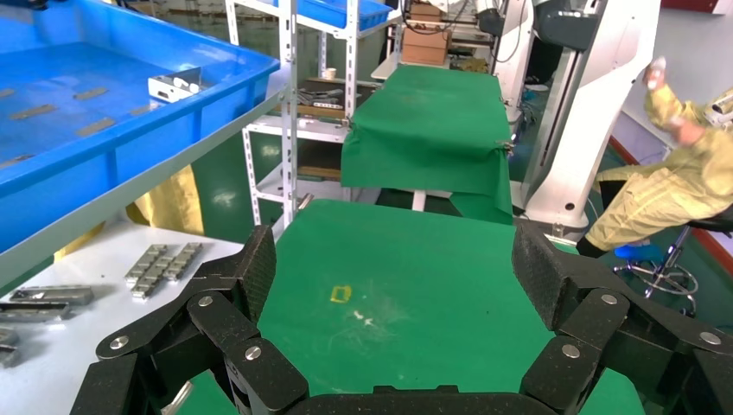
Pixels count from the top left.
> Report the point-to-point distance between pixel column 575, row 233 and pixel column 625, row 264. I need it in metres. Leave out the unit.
0.28
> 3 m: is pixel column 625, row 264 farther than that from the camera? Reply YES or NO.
NO.
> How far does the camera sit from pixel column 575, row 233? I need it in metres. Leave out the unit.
1.94
